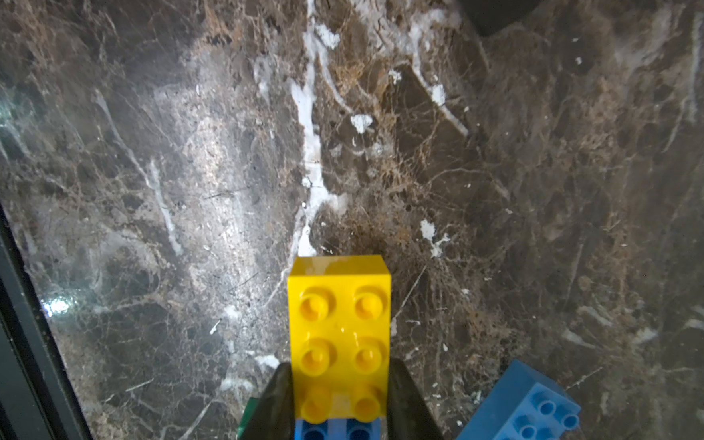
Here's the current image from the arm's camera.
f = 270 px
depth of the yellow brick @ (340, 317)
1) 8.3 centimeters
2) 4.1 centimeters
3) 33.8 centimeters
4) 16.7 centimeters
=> 1)
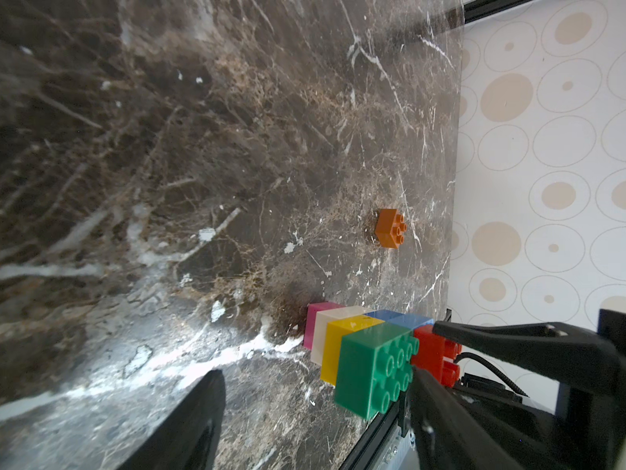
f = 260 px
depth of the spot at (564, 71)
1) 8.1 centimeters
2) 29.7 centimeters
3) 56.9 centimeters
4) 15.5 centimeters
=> 3)
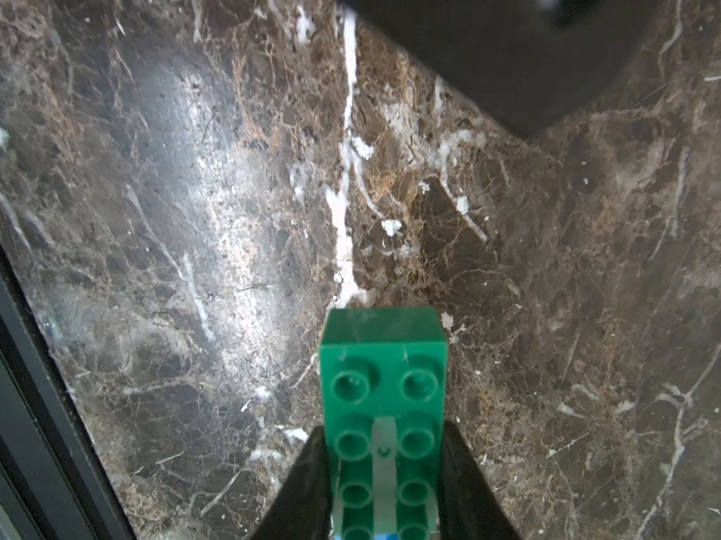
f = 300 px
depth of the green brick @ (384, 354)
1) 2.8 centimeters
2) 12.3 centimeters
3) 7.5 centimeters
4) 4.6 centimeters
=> 3)
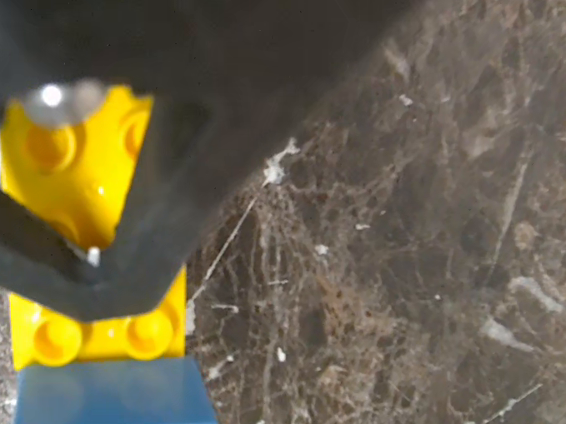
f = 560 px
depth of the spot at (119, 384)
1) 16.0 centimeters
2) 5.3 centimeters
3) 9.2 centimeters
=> 3)
